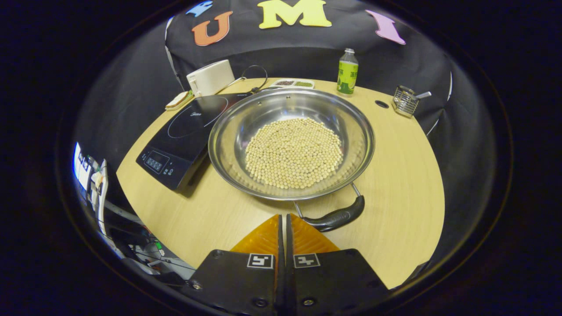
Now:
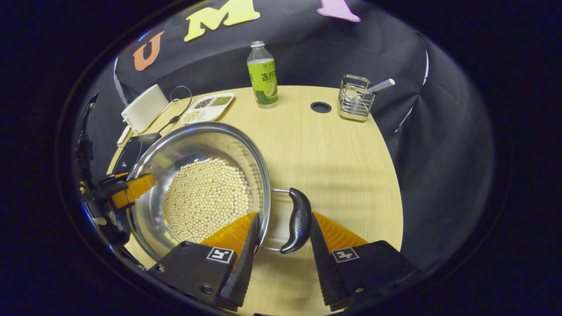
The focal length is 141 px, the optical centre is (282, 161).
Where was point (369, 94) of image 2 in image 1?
[415, 100]
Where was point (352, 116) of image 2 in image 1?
[404, 112]
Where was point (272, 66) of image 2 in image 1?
[357, 68]
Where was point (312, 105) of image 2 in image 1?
[375, 102]
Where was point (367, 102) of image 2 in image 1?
[414, 104]
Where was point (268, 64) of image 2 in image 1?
[355, 67]
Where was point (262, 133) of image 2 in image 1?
hidden
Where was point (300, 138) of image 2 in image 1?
[376, 120]
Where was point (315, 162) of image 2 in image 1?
[389, 134]
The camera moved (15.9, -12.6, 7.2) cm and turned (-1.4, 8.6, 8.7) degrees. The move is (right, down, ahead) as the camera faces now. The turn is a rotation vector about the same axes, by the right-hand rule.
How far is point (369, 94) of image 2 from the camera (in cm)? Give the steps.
In image 1: (415, 100)
Lens distortion: too large to triangulate
Estimated depth ≈ 23.5 cm
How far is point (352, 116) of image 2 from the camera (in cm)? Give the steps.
In image 1: (404, 112)
Lens distortion: too large to triangulate
Estimated depth ≈ 29.3 cm
